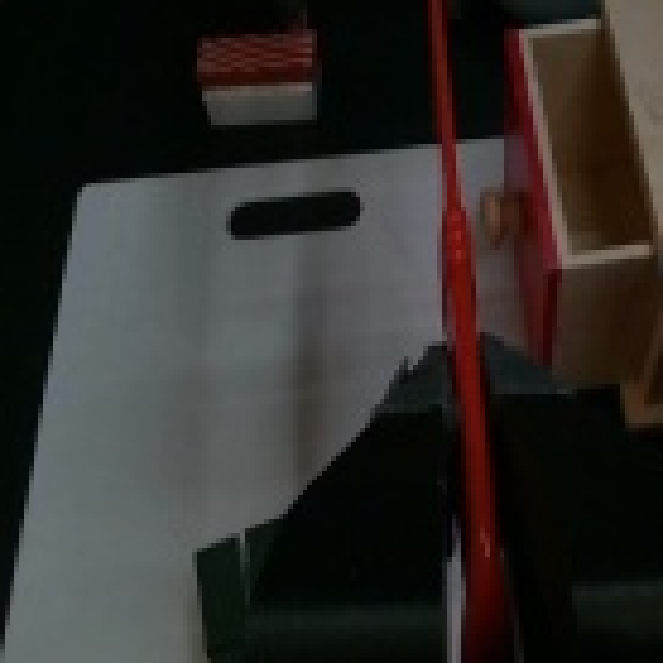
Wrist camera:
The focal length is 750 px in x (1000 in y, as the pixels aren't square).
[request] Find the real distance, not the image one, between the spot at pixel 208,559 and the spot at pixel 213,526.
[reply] The real-world distance between the spot at pixel 208,559 and the spot at pixel 213,526 is approximately 4.2 centimeters.
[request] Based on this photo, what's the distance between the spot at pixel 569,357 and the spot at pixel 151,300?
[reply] The spot at pixel 569,357 and the spot at pixel 151,300 are 23.4 centimeters apart.
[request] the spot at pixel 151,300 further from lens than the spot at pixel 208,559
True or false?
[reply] True.
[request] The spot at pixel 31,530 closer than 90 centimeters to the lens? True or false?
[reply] True.
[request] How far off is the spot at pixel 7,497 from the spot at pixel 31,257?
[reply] The distance of the spot at pixel 31,257 from the spot at pixel 7,497 is about 11.4 centimeters.
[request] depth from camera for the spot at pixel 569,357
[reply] The estimated depth of the spot at pixel 569,357 from the camera is 35.9 centimeters.
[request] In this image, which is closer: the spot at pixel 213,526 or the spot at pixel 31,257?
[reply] In this photo, of the spot at pixel 213,526 and the spot at pixel 31,257, the one closer to the camera is the spot at pixel 213,526.
